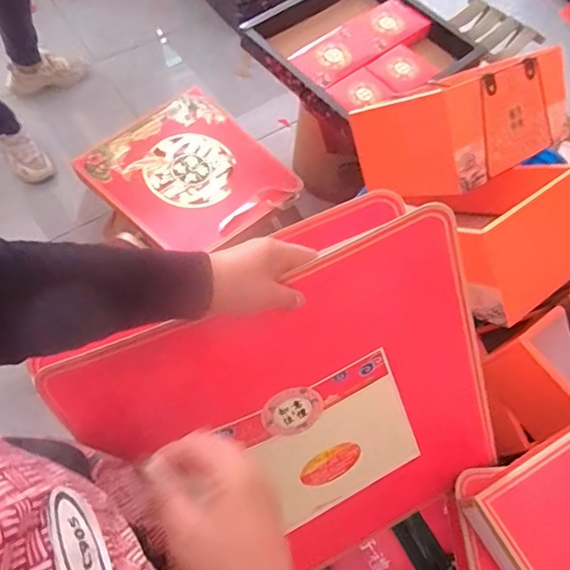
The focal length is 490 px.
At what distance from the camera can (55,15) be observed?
169.4 centimetres

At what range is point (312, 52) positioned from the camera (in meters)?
1.14

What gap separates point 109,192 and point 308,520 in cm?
94.0

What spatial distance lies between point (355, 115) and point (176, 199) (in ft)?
1.71

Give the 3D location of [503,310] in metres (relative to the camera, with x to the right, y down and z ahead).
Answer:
(0.360, 0.042, 0.800)

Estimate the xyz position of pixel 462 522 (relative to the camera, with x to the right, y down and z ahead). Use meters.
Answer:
(0.246, 0.329, 0.673)

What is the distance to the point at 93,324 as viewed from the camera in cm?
35.4

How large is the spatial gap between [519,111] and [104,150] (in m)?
0.99

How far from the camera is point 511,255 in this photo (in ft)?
2.69

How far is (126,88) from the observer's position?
1752 millimetres

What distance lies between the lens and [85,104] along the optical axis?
5.500 feet

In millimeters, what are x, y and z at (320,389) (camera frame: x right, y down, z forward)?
(37, 109, 505)

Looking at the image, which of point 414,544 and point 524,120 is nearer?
point 414,544

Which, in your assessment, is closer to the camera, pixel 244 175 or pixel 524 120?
pixel 524 120

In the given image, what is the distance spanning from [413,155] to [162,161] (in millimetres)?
698

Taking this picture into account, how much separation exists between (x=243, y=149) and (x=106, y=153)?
1.191ft

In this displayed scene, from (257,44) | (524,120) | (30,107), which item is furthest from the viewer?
(30,107)

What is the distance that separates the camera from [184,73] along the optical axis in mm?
1842

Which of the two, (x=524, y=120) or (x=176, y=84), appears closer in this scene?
(x=524, y=120)

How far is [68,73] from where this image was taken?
1619 mm

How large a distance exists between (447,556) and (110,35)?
1.83m

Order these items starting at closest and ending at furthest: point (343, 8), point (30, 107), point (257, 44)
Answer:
point (257, 44) → point (343, 8) → point (30, 107)

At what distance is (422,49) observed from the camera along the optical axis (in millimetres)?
1246
